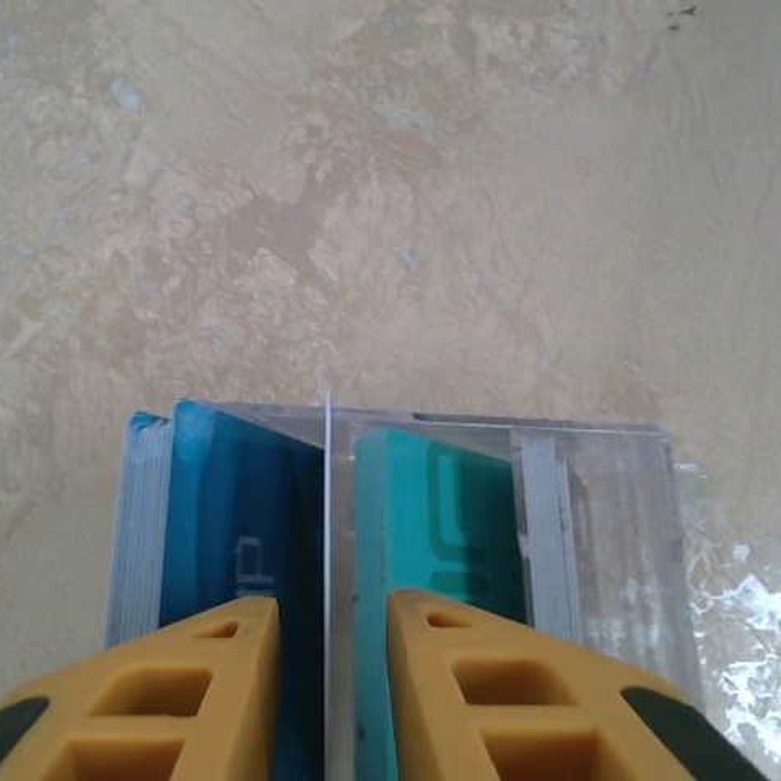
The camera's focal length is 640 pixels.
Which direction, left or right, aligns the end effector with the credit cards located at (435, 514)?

That's right.

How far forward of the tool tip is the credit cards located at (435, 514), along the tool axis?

Roughly 0.033 metres.

